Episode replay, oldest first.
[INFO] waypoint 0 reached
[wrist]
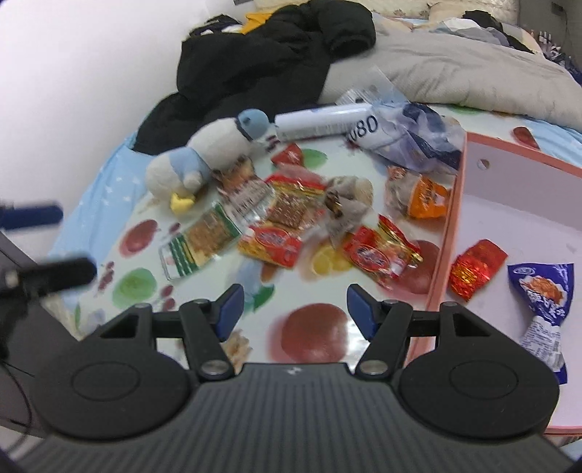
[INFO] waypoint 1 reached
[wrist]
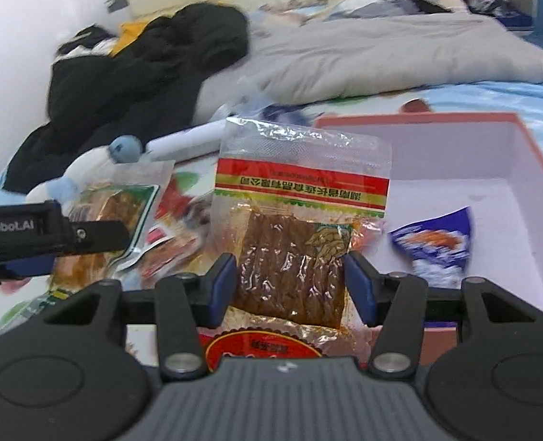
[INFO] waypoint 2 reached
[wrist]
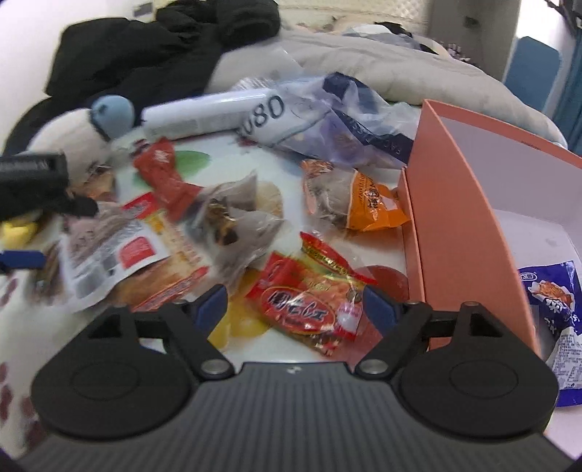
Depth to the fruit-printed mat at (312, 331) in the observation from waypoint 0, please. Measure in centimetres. Depth: 30.7 cm.
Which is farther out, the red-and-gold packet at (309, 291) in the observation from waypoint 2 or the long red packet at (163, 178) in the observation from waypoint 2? It would be the long red packet.
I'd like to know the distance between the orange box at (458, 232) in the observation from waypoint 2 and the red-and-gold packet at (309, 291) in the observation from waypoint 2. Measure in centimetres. I get 11.2 cm.
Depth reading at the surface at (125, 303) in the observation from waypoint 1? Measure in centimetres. It's 8.7 cm away.
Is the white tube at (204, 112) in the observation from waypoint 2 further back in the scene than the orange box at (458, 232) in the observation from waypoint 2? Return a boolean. True
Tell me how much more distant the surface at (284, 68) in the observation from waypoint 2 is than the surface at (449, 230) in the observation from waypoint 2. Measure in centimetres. By about 26.0 cm.
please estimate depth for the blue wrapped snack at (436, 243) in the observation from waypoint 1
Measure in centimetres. About 38.9 cm.
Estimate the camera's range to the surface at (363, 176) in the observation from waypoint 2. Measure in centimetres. The surface at (363, 176) in the observation from waypoint 2 sits about 26.6 cm away.
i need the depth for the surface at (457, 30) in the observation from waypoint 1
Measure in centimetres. Estimated at 83.4 cm.
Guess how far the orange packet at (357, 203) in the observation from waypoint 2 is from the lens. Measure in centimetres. 24.1 cm or so.
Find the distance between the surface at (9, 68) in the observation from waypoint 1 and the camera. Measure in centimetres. 130.3 cm from the camera.
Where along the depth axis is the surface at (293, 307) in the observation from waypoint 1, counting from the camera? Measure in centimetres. Roughly 12.7 cm from the viewpoint.
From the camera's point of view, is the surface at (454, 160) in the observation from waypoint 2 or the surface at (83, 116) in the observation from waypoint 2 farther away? the surface at (83, 116) in the observation from waypoint 2
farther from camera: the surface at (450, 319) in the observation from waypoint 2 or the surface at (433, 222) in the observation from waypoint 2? The farther one is the surface at (433, 222) in the observation from waypoint 2.
